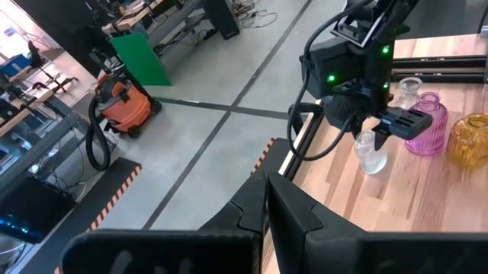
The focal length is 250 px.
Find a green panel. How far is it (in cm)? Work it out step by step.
Pixel: (141, 56)
Endpoints: (125, 36), (156, 84)
Size in the image = √((156 - 125)² + (84 - 36)²) = 57 px
Actual size ≈ 70.4 cm
Distance = focal length × actual size / size in the image = 250 × 70.4 / 57 = 308.8 cm
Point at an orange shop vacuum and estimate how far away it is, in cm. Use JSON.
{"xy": [123, 107], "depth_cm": 266.5}
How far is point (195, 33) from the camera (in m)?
4.197
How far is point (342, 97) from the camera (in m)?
0.402
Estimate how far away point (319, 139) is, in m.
0.613
